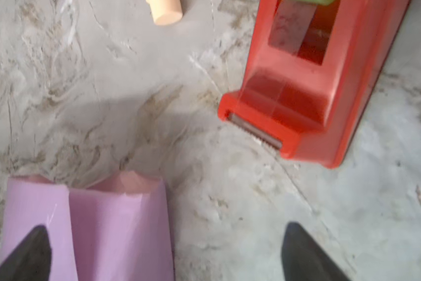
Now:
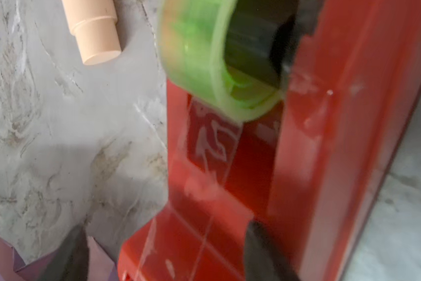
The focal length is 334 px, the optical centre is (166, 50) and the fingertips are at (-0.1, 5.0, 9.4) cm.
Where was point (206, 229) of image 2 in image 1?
[278, 95]
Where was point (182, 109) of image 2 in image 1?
[273, 11]
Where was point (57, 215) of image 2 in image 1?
[94, 161]
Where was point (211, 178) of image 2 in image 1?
[286, 52]
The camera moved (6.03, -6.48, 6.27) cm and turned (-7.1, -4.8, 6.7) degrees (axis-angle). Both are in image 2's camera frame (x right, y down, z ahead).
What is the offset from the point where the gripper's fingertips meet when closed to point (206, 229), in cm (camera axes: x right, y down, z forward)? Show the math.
In image 1: (278, 95)
Lens distortion: small
With the camera's turn undone = (278, 95) rotated by (7.1, 4.8, -6.7) degrees = (311, 39)
Disparity in y = 39 - 229 = -190 px
Pixels from centre = 39 - 50 = -11 px
Depth = (focal length * move down - pixels from centre * move ahead) / disparity = (334 * (-6.48) - (-11) * 6.27) / (-190) = (-2164.32 - (-68.97)) / (-190) = -2095.35 / (-190) = 11.0 cm
Right of the camera ~ 1.3 cm
Down from the camera ~ 5.5 cm
Offset = (right, down, depth) - fingertips = (1.3, 5.5, 11.0) - (-0.1, 5.0, 9.4) = (1.4, 0.5, 1.6) cm
Between the fingers? maybe
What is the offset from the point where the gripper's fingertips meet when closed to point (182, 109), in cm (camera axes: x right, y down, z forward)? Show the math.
In image 1: (273, 11)
Lens distortion: small
With the camera's turn undone = (273, 11) rotated by (7.1, 4.8, -6.7) degrees = (300, -48)
Disparity in y = -48 - 109 = -157 px
Pixels from centre = -48 - 50 = -98 px
Depth = (focal length * move down - pixels from centre * move ahead) / disparity = (334 * (-6.48) - (-98) * 6.27) / (-157) = (-2164.32 - (-614.46)) / (-157) = -1549.86 / (-157) = 9.9 cm
Right of the camera = (x - centre x) * depth / focal length = (182 - 166) * 9.9 / 334 = 0.5 cm
Down from the camera = (y - centre y) * depth / focal length = (109 - 50) * 9.9 / 334 = 1.7 cm
Offset = (right, down, depth) - fingertips = (0.5, 1.7, 9.9) - (-0.1, 5.0, 9.4) = (0.6, -3.3, 0.5) cm
Between the fingers? no
